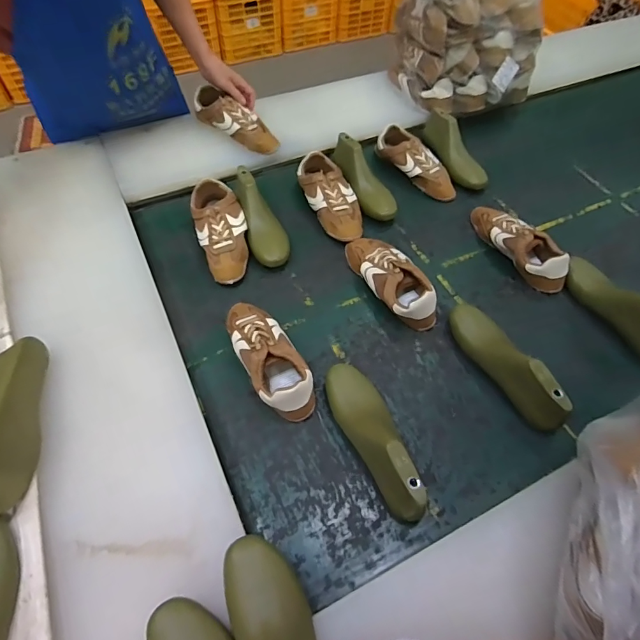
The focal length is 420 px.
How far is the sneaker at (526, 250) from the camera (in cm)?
89.2
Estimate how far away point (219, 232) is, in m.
0.822
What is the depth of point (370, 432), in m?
0.594
